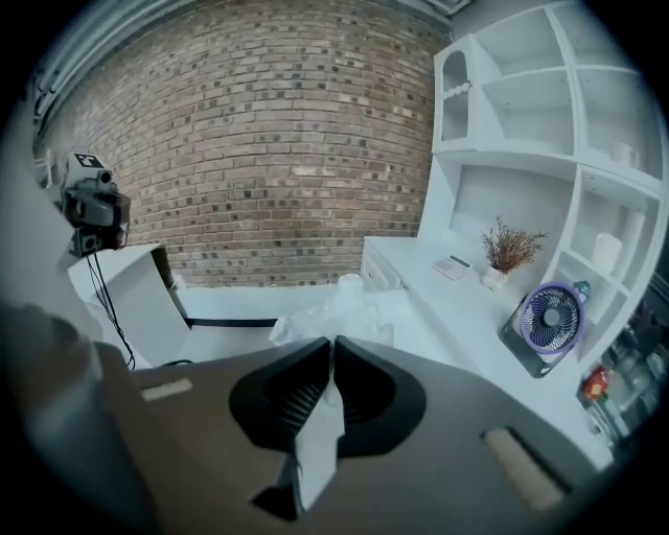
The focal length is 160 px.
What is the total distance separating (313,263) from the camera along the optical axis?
1.03m

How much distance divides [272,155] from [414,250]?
2.874 feet

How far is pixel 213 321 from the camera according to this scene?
1.06m

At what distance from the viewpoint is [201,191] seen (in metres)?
0.69

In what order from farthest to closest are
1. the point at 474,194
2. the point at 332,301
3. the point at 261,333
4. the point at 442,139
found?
the point at 261,333, the point at 474,194, the point at 442,139, the point at 332,301

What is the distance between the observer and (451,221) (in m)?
0.89

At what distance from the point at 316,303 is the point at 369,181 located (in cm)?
91.3

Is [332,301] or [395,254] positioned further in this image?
[395,254]

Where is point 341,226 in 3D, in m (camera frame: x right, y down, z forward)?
(0.039, -0.217, 0.944)

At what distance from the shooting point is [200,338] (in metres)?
0.95

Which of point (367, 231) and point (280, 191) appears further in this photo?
point (367, 231)

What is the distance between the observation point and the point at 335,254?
1.03 m

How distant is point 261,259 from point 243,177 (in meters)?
0.50

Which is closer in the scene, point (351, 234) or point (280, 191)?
point (280, 191)

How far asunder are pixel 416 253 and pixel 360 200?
0.44 m

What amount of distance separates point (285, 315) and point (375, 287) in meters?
0.76

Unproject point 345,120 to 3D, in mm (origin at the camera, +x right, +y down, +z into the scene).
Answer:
(55, -739, 662)

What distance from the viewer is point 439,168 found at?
718 millimetres

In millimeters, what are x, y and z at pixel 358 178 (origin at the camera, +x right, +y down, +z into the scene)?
(130, -472, 824)

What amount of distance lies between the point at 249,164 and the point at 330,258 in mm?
732

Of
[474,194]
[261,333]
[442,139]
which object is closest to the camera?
[442,139]

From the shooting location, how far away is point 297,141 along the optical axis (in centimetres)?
68.2

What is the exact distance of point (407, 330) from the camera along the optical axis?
453 mm
